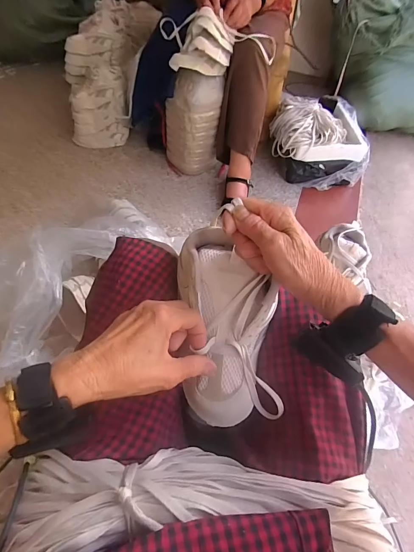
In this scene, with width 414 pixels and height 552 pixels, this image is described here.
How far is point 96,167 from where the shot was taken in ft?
3.920

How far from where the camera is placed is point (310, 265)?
28.5 centimetres

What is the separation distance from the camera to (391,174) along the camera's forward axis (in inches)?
51.45

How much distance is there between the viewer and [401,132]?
1.424m

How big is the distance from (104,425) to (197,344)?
0.123 m

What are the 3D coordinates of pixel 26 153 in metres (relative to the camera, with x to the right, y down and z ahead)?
(-0.692, -0.471, 1.232)

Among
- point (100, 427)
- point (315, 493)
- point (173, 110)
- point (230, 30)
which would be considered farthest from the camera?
point (173, 110)

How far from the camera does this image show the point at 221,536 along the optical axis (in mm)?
236

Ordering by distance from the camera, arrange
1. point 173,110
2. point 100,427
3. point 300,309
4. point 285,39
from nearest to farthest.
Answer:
point 100,427 → point 300,309 → point 173,110 → point 285,39

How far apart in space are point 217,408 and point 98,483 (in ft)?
0.428

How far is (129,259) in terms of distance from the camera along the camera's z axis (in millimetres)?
389

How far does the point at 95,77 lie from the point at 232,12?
0.506m

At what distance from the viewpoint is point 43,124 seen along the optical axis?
53.41 inches

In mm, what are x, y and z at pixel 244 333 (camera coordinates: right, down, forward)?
(40, 61, 344)

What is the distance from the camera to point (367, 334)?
272 mm

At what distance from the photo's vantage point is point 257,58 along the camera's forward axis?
0.934 metres

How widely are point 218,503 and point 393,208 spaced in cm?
124.2

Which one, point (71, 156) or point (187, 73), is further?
point (71, 156)

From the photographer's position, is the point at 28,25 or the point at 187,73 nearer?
the point at 187,73

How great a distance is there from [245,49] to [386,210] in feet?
2.412

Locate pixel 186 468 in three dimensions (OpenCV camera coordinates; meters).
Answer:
(-0.019, 0.181, 0.301)

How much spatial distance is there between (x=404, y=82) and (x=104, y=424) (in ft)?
5.080

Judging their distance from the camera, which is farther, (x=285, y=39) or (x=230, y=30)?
(x=285, y=39)
